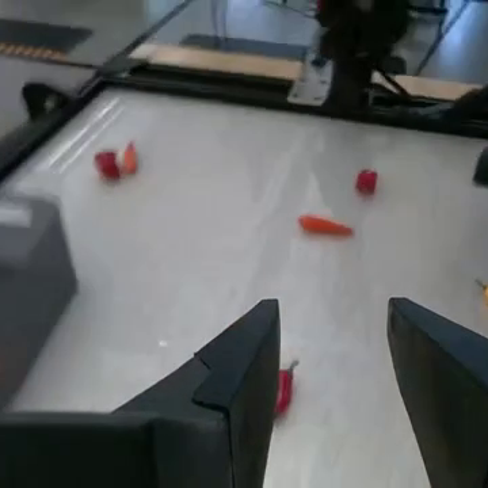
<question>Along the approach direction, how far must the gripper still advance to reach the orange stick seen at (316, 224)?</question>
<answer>332mm.</answer>
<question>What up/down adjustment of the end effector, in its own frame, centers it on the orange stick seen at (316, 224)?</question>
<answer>74mm down.</answer>
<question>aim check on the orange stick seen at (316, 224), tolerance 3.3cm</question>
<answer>Nope.</answer>
